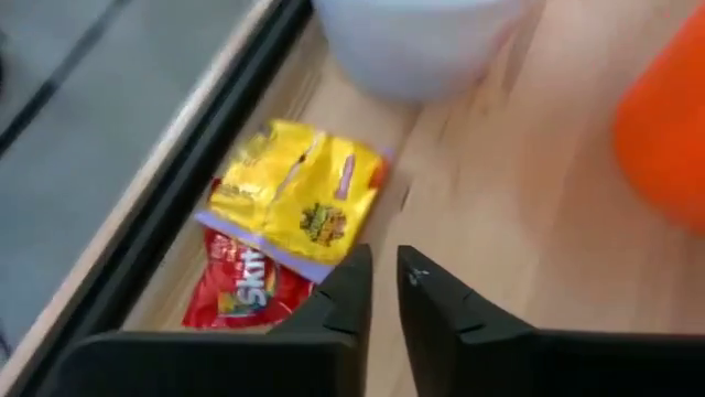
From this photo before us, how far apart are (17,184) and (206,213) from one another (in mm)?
1505

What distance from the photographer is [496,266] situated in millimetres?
182

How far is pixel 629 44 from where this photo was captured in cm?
21.7

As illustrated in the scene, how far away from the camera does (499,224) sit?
18.8 cm

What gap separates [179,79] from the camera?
1316 millimetres

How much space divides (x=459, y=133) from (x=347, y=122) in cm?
6.6

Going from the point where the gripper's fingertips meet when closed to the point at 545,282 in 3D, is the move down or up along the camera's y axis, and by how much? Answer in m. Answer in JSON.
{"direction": "down", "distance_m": 0.021}

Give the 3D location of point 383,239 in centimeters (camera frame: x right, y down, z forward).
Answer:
(1.5, 2.0, 19.0)

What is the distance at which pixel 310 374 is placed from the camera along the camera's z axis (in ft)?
0.113

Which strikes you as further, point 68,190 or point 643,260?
point 68,190

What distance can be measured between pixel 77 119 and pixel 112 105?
0.443 ft

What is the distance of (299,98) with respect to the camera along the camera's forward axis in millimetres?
221

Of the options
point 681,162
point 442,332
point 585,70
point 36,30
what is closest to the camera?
point 442,332

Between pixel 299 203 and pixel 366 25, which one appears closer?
pixel 366 25

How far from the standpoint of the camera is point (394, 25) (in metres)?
0.154

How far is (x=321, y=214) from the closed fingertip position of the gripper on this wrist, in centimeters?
8.1

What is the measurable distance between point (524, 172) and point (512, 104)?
0.044 metres

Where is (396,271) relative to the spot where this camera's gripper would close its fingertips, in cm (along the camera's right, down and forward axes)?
(1.1, 1.7, 7.5)

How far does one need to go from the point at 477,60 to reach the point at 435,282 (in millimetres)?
150

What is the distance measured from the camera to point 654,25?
0.220 m

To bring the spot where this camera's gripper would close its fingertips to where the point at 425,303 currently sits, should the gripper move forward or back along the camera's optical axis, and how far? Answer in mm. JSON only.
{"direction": "back", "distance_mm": 33}

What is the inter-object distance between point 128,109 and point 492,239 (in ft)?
4.824

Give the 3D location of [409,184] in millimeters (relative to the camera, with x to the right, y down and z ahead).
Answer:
(30, -10, 199)

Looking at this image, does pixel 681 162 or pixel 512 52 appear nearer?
pixel 681 162

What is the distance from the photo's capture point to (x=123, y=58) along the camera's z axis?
1.370 metres

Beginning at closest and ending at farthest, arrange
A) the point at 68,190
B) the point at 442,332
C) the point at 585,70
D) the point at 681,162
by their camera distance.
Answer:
the point at 442,332
the point at 681,162
the point at 585,70
the point at 68,190

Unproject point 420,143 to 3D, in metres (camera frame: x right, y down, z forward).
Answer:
(0.038, -0.033, 0.206)
